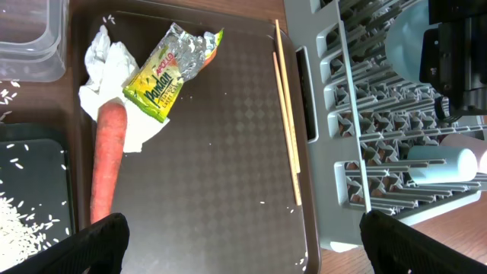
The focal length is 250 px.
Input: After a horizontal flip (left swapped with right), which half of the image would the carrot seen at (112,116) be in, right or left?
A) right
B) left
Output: A
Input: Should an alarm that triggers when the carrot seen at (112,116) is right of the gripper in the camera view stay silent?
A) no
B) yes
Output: B
